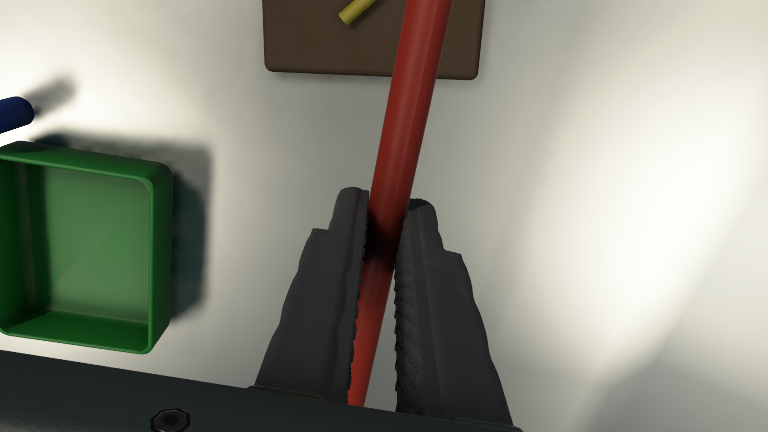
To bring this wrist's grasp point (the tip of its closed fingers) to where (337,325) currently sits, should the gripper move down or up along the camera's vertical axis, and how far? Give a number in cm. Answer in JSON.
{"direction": "down", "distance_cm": 2.1}

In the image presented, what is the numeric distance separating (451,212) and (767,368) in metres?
0.233

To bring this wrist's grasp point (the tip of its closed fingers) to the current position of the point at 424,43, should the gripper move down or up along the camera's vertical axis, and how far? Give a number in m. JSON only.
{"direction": "up", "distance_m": 0.054}

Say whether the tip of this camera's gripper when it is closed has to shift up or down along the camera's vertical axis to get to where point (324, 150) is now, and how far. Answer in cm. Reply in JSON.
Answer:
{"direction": "up", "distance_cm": 3.9}

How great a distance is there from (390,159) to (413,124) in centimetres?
1.4

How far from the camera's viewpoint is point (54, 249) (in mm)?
321

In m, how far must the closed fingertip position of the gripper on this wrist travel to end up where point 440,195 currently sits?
0.108

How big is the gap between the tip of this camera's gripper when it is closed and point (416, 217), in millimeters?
26

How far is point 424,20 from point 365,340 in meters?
0.115

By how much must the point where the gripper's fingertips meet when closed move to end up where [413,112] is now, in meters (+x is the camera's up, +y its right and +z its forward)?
(0.035, 0.010, -0.037)

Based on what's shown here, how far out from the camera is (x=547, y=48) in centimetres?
28.0

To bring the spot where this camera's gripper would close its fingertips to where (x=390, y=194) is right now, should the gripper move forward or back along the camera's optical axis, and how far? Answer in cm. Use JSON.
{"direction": "back", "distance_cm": 2.6}

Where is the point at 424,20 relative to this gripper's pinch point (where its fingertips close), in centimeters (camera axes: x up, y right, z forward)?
(6.0, 1.3, -4.8)

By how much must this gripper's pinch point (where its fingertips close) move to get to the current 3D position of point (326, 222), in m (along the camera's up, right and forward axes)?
(-0.001, -0.033, 0.108)

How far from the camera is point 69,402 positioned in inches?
2.68

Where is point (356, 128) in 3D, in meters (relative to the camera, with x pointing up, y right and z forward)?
(0.048, -0.015, 0.297)

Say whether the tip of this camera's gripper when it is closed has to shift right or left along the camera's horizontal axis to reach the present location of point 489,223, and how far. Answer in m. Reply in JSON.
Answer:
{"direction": "right", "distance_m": 0.062}

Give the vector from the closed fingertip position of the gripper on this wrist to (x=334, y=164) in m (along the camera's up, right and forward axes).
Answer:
(0.031, -0.027, 0.096)

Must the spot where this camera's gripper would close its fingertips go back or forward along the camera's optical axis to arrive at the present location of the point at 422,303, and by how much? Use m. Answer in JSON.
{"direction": "back", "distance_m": 0.077}

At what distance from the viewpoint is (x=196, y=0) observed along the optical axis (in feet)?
0.899
